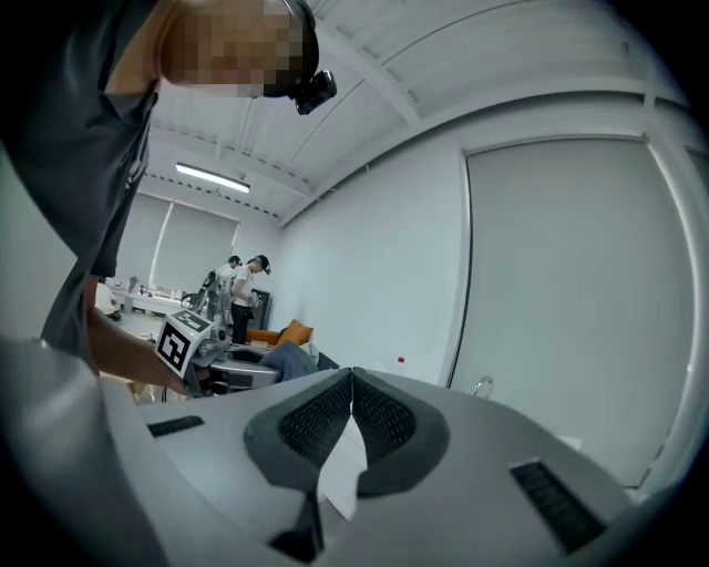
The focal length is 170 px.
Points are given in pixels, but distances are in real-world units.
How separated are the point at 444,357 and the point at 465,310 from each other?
0.32m

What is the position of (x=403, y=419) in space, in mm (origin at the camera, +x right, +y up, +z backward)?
(23, -60, -62)

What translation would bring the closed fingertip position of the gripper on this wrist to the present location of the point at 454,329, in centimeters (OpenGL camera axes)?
(57.1, -19.3, -73.0)

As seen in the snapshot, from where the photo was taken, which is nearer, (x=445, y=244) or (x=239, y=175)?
(x=445, y=244)

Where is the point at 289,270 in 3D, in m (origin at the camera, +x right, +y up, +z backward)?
(-1.154, 0.265, -2.898)

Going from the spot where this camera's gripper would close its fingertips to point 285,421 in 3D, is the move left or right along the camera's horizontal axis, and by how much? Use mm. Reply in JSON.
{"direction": "left", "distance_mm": 22}

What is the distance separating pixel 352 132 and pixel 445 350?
2.03 meters

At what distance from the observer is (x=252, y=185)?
246.6 cm

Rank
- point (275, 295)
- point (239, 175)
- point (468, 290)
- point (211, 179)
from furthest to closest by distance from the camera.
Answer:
point (275, 295) → point (239, 175) → point (211, 179) → point (468, 290)

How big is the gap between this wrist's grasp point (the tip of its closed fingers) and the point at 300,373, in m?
0.17

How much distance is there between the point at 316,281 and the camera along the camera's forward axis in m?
2.02

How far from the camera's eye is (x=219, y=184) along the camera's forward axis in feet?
7.98

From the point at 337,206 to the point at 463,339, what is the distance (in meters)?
1.97

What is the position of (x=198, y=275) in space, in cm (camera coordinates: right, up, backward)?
(-345.3, 23.0, -294.0)

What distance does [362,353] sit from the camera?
1.22 metres

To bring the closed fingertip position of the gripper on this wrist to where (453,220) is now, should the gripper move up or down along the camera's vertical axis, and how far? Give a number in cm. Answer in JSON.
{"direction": "up", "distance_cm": 44.4}

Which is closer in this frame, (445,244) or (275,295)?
(445,244)

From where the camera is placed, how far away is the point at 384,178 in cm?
143.3

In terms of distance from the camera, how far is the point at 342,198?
1.97m

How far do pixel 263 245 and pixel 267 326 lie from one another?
6.233ft

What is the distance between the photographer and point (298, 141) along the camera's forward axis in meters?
1.50

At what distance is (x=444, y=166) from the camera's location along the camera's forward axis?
969mm

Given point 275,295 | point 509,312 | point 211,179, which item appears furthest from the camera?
point 275,295

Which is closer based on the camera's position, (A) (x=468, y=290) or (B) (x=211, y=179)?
(A) (x=468, y=290)

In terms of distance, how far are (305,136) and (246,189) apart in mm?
1217

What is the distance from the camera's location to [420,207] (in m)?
1.08

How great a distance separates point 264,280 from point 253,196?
6.206 feet
